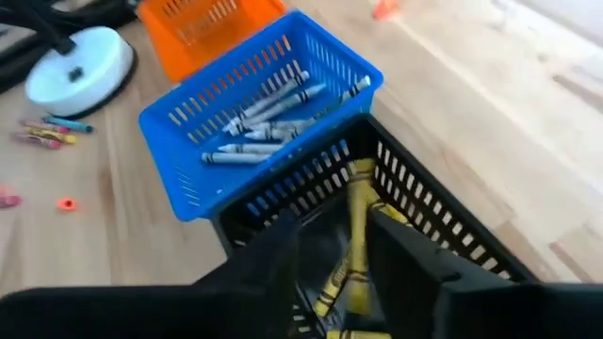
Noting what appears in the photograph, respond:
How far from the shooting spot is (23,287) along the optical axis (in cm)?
25.7

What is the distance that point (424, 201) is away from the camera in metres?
0.168

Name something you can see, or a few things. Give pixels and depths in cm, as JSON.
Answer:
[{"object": "yellow crayon", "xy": [358, 203], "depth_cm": 20.3}, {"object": "black basket", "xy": [425, 217], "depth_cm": 17.5}]

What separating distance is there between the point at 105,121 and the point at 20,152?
0.114 meters

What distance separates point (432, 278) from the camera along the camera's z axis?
61 millimetres

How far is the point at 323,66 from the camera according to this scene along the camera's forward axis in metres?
0.249

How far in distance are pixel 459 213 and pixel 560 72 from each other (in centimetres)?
16.6

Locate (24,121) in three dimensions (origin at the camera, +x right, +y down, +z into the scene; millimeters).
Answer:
(-352, -60, 375)

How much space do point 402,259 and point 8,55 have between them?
0.610 m

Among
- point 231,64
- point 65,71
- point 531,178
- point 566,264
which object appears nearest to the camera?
point 566,264

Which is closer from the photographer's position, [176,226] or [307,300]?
[307,300]

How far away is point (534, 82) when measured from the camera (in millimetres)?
224

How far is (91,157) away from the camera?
1.031 feet

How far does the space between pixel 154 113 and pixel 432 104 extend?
21.7cm

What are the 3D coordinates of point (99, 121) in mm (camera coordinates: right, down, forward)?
(-234, -53, 340)

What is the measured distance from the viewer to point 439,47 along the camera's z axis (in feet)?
0.863

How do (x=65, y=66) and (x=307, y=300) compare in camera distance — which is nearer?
(x=307, y=300)

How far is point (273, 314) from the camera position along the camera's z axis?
61 millimetres
